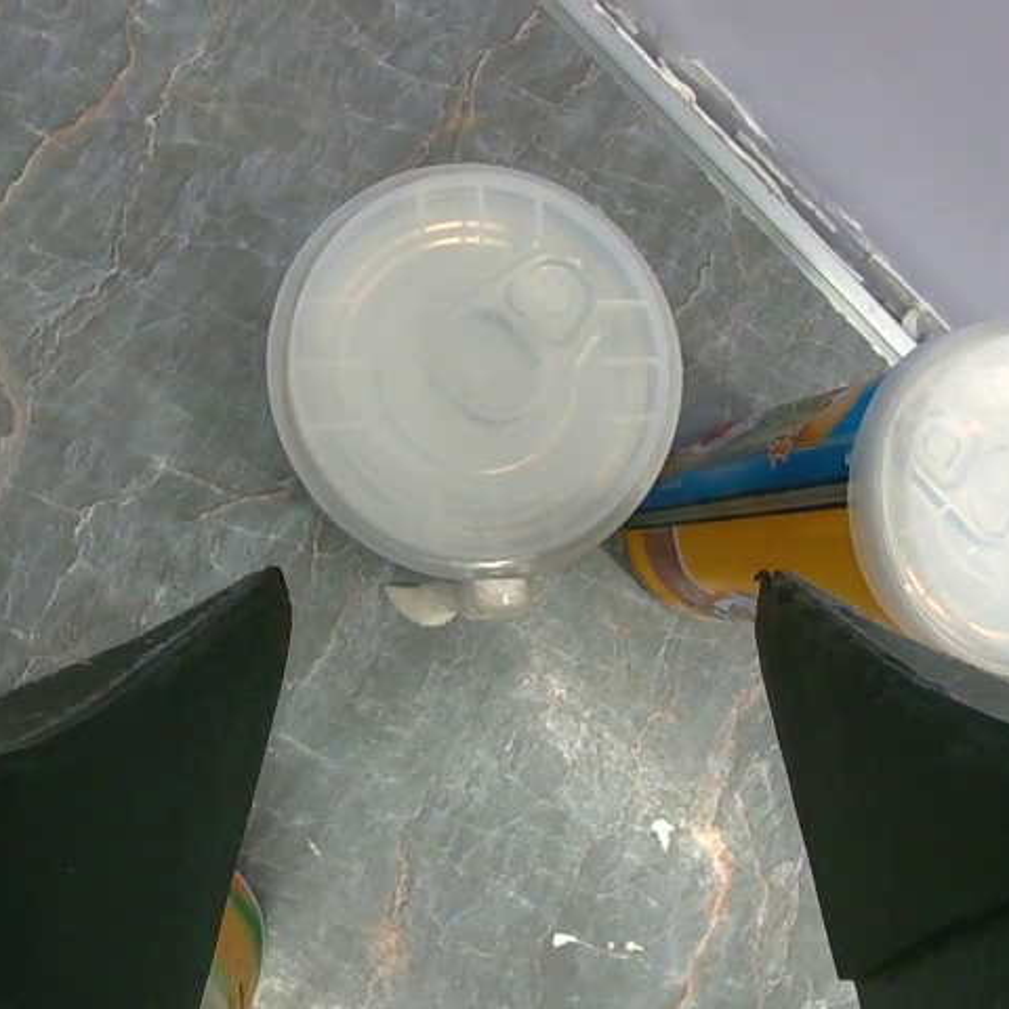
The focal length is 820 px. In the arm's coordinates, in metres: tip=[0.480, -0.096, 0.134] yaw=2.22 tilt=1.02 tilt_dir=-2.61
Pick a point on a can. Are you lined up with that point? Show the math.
Can: at (238, 961)
Spot straight below the gripper: (519, 599)
Gap right in the picture ≈ -0.058 m
Gap up in the picture ≈ -0.093 m
Picture right, in the arm's axes = (cos(yaw), sin(yaw)) = (cos(2.22), sin(2.22)) = (-0.605, 0.797)
Picture up, in the arm's axes = (-sin(yaw), cos(yaw)) = (-0.797, -0.605)
Move = gap right * picture right + gap up * picture up = -0.058 * (-0.605, 0.797) + (-0.093) * (-0.797, -0.605) = (0.109, 0.010) m
Goal = tip + move = (0.480, -0.096) + (0.109, 0.010) = (0.589, -0.086) m
Distance to move = sqrt(0.109^2 + 0.010^2) = 0.109 m
Lined up (within 0.02 m)? 0.109 >= 0.02, so no
